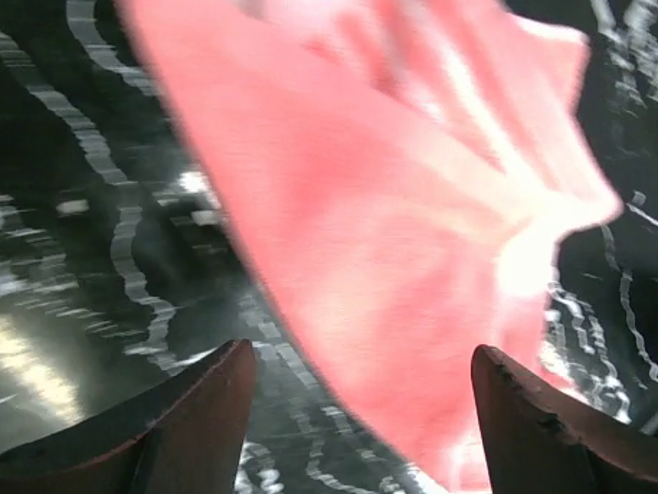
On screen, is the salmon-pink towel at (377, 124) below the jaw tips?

No.

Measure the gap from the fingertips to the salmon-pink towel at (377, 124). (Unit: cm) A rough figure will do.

Close to 10 centimeters.

